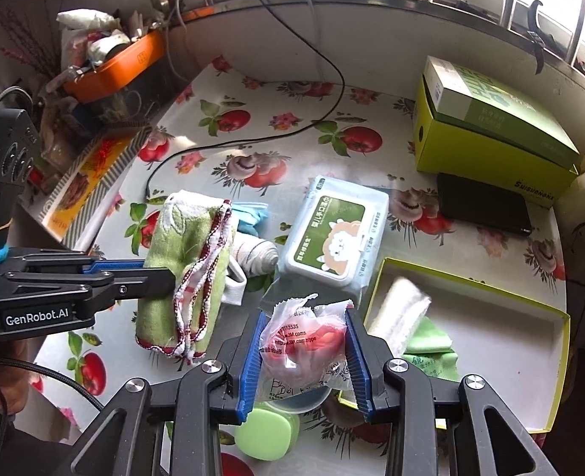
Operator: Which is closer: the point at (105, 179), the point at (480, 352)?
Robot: The point at (480, 352).
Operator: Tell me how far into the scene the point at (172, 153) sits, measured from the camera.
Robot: Around 43.8 cm.
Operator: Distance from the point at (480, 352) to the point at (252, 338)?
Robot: Around 26.7 cm.
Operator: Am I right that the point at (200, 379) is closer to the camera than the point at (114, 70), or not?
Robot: Yes.
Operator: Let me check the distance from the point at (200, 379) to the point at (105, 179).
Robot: Around 53.0 cm.
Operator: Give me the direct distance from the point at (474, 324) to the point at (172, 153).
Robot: Around 54.5 cm.
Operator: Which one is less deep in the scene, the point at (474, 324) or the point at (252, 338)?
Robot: The point at (252, 338).
